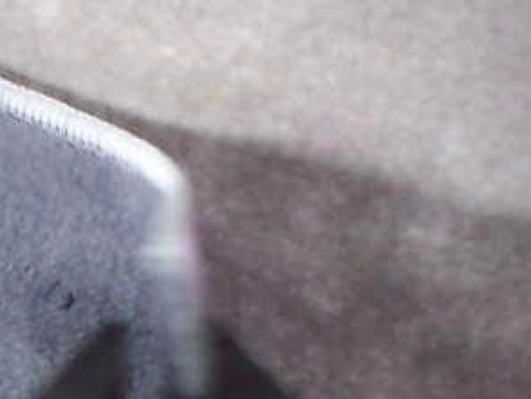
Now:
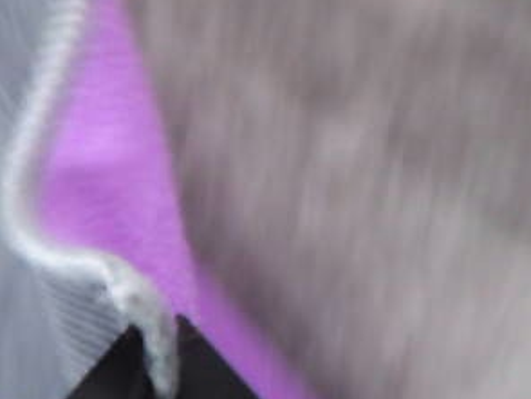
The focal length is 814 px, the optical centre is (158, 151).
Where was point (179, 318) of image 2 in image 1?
on the gripper
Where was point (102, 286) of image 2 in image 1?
moved
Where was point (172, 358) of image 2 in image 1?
on the gripper
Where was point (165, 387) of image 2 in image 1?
on the gripper
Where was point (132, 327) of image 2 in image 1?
on the gripper
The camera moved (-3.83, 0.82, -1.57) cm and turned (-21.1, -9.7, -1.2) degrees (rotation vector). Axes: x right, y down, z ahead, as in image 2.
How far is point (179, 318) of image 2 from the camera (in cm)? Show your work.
In image 1: it moves with the camera, so can't triangulate
Estimated depth ≈ 12.9 cm
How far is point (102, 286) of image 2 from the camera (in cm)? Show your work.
In image 1: it moved, so can't triangulate
Estimated depth ≈ 12.1 cm
